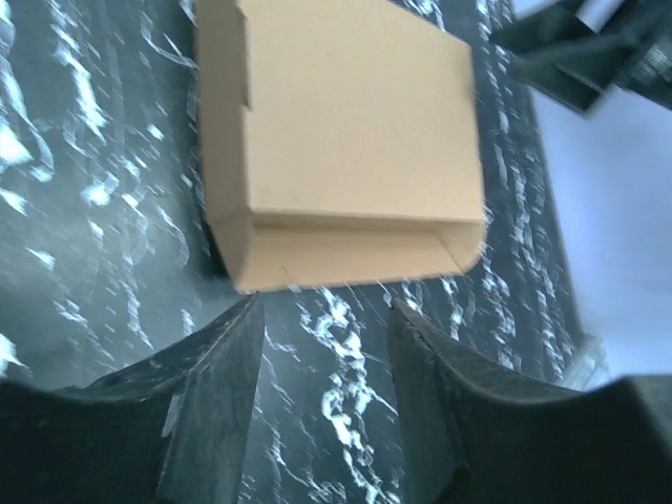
Q: depth of the box at pixel 336,147
Answer in a sentence.
A: Its depth is about 28 cm.
Q: Distance of the spot at pixel 359,306 relative to the spot at pixel 444,209? Answer in a sentence.
A: The distance is about 11 cm.
Q: Report the depth value at the spot at pixel 415,260. Tell me briefly.
A: About 39 cm.
Q: camera distance: the spot at pixel 122,119 less than the spot at pixel 455,245?
A: yes
Q: What's the z-distance of the spot at pixel 331,211 from the camera? Answer in a sentence.
A: It's 28 cm away.
Q: Does the spot at pixel 359,306 fall at a range of less than 90 cm from the camera?
A: yes
Q: Find the depth of the spot at pixel 444,209. Answer in a sentence.
A: It's 36 cm away.
Q: How much distance separates the camera from the spot at pixel 601,274? Tell me briefly.
A: 70 cm, roughly.
